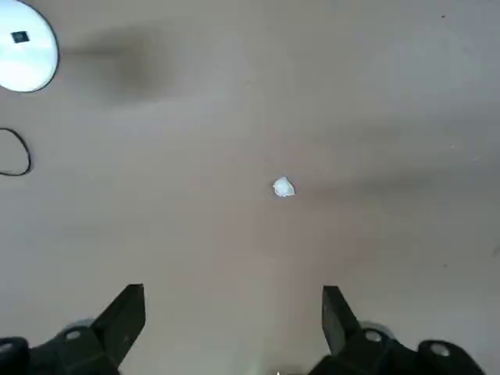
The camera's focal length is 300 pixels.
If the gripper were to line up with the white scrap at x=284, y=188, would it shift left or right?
right
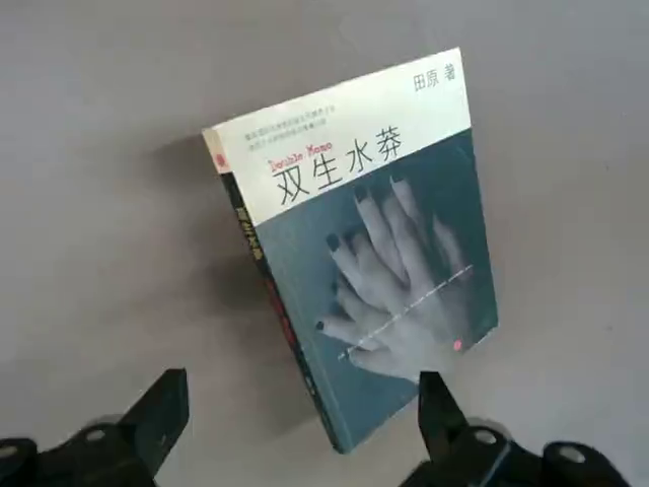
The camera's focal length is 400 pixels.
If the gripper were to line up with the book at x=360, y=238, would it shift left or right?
right
